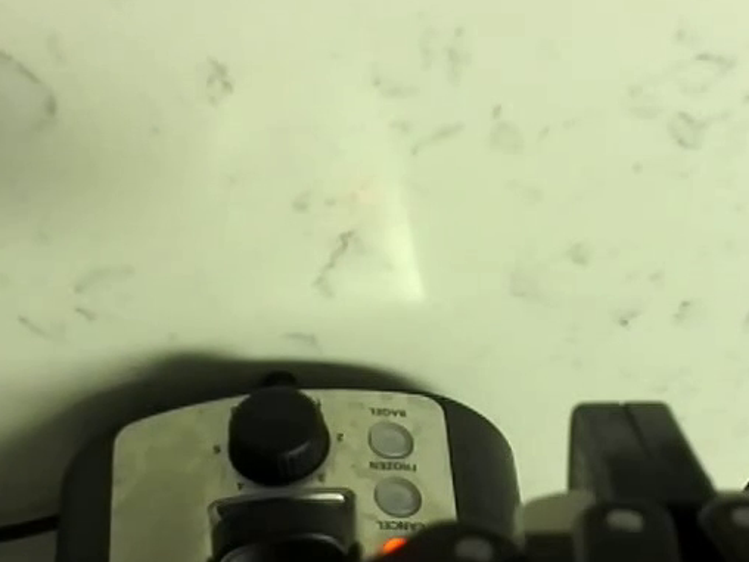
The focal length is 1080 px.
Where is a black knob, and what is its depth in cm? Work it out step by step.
Position in the image: (276, 425)
Opposite edges: (229, 436), (329, 436)
Apparent size = 329 - 229 = 100 px
Real size: about 2.8 cm
Distance = focal length * real size / apparent size = 1080 * 2.8 / 100 = 30.2 cm
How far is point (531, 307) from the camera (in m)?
0.343
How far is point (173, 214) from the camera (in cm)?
29.6
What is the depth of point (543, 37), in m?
0.268
